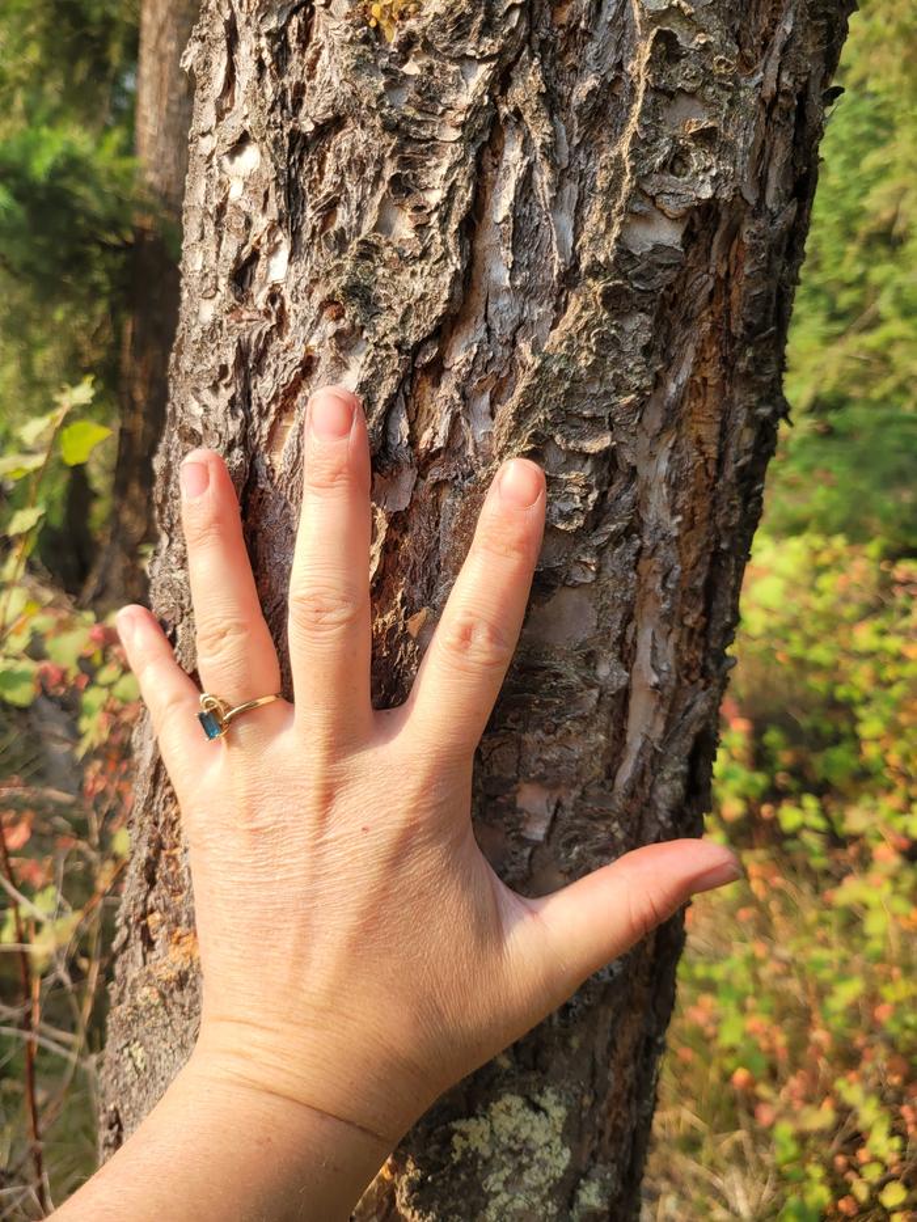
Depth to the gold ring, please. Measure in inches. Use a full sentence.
From where the picture was taken, the gold ring is about 10.3 in away.

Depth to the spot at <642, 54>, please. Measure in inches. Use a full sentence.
From where the picture was taken, the spot at <642, 54> is about 9.2 in away.

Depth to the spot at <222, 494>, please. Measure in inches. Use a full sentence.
From where the picture was taken, the spot at <222, 494> is about 10.4 in away.

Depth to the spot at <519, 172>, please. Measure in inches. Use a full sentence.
From where the picture was taken, the spot at <519, 172> is about 9.5 in away.

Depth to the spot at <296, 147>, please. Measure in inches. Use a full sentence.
From where the picture was taken, the spot at <296, 147> is about 9.9 in away.

